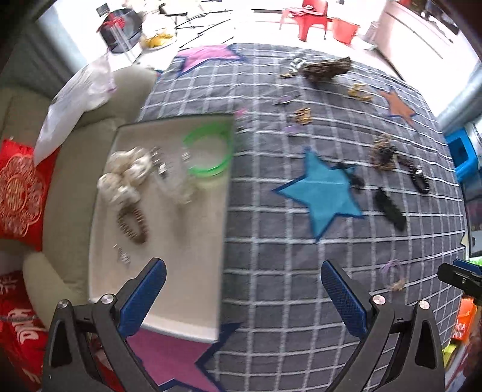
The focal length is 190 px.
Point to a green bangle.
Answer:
(208, 152)

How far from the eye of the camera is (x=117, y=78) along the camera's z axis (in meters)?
0.393

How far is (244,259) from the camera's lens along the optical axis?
0.222m

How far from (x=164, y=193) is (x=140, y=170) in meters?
0.049

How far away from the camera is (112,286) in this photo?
0.713 ft

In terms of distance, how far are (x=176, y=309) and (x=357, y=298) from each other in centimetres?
22.2

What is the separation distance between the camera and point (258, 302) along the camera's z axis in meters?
0.208

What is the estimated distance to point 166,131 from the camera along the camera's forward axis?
0.857 feet

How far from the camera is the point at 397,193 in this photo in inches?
9.10

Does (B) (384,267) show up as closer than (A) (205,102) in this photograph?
Yes

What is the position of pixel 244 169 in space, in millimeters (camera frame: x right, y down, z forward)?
(2, -51, 251)

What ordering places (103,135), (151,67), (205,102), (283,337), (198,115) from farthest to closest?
(151,67), (103,135), (205,102), (198,115), (283,337)

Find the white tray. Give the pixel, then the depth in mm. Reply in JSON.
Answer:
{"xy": [186, 286], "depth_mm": 215}

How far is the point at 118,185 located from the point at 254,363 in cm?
31.2

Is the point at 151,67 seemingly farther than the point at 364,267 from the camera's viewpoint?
Yes

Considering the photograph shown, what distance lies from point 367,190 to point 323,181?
0.251 ft

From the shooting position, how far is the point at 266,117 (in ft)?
0.893

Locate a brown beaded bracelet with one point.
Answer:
(132, 223)

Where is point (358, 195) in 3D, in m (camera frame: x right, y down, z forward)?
(0.169, -0.016, 0.234)

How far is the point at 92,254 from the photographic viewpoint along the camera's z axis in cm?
20.8
